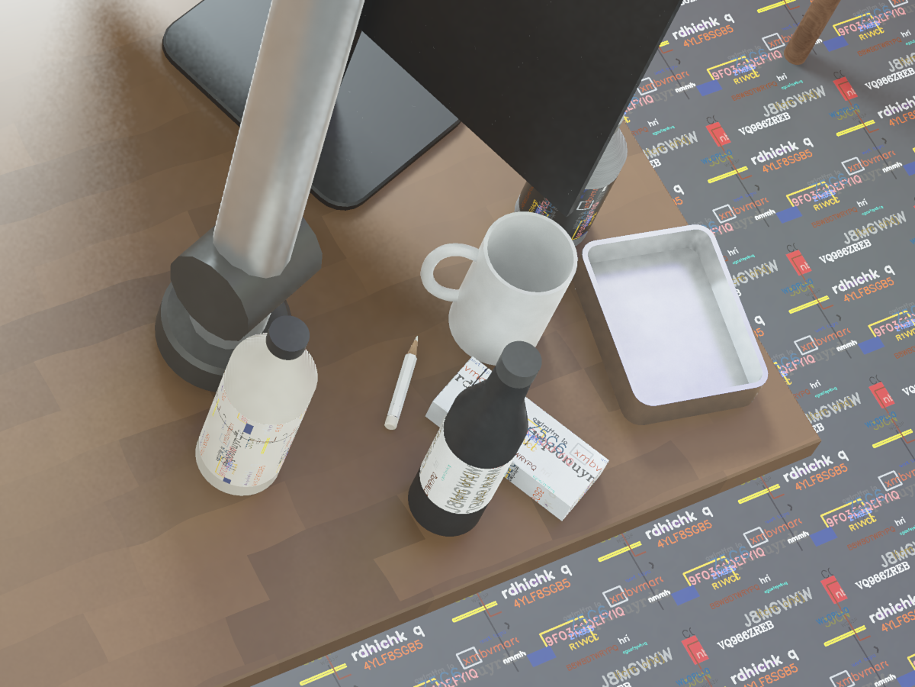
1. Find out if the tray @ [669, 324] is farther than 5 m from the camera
no
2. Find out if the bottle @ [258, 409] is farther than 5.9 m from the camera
no
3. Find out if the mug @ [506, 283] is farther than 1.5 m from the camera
yes
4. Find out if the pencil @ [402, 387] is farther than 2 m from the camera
yes
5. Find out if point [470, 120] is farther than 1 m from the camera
yes
